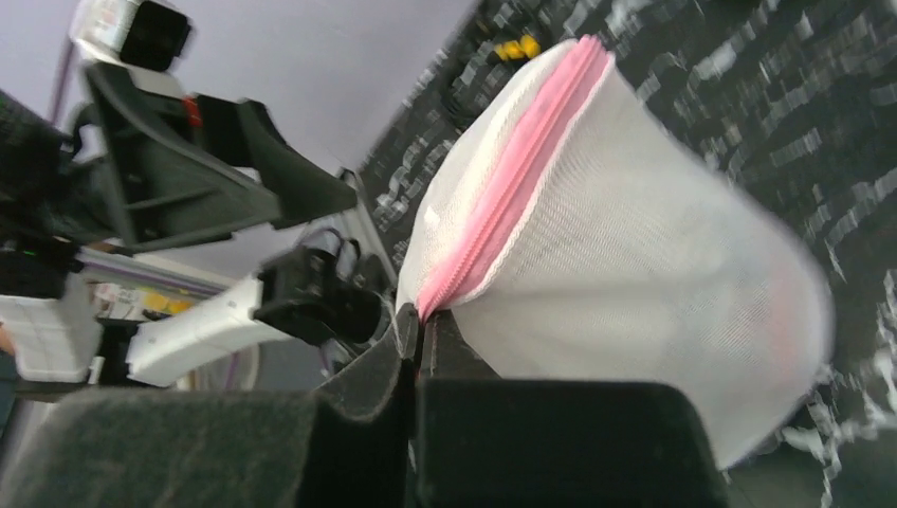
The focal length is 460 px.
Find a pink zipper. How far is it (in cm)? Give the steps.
Pixel: (456, 277)
Edge pixels: (495, 171), (534, 193)
Size in the image = √((534 - 495)² + (193 - 171)²) = 45 px
True size ≈ 1.2 cm
Depth = focal length × true size / size in the image = 460 × 1.2 / 45 = 12.3 cm
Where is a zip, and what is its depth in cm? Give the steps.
Pixel: (592, 60)
Edge pixels: (437, 307), (599, 44)
Size in the image = √((599 - 437)² + (307 - 44)²) = 309 px
True size ≈ 8.3 cm
Depth = focal length × true size / size in the image = 460 × 8.3 / 309 = 12.4 cm
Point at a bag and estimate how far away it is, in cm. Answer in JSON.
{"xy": [615, 272], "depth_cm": 12.9}
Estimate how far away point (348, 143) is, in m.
0.712
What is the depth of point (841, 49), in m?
0.289
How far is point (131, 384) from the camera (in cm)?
49.7
